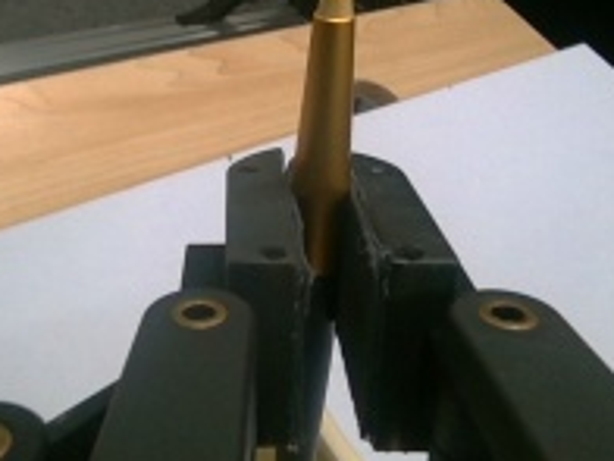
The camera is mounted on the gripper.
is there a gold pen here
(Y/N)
Y.

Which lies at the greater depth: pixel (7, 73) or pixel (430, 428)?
Pixel (7, 73).

